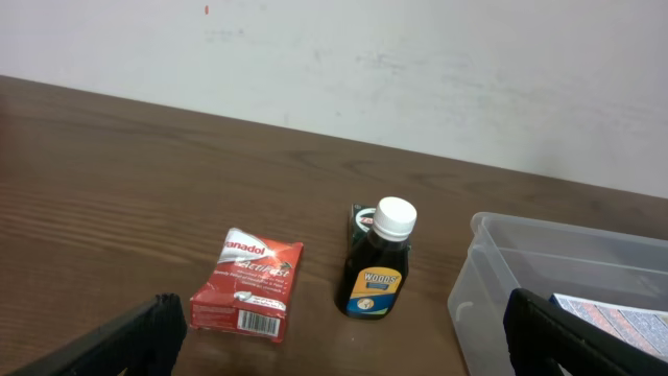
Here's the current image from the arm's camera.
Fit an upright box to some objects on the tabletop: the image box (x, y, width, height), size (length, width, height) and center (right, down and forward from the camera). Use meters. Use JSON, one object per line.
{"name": "dark syrup bottle", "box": [336, 197, 80, 123], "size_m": [0.046, 0.023, 0.112], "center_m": [0.033, 0.064, 0.273]}

